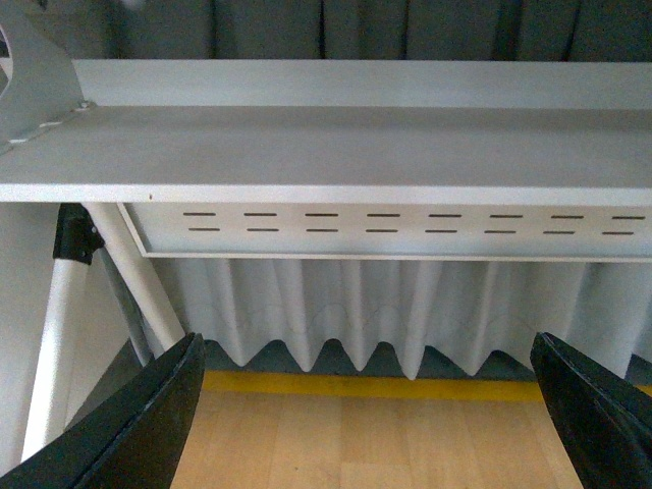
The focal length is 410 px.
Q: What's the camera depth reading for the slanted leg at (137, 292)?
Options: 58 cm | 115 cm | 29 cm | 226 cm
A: 58 cm
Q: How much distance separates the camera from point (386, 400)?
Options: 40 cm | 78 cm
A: 78 cm
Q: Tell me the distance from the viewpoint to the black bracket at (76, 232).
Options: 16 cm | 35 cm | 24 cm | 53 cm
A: 53 cm
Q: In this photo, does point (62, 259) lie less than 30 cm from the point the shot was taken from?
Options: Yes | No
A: No
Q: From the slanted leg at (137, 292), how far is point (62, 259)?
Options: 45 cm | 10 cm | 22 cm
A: 10 cm
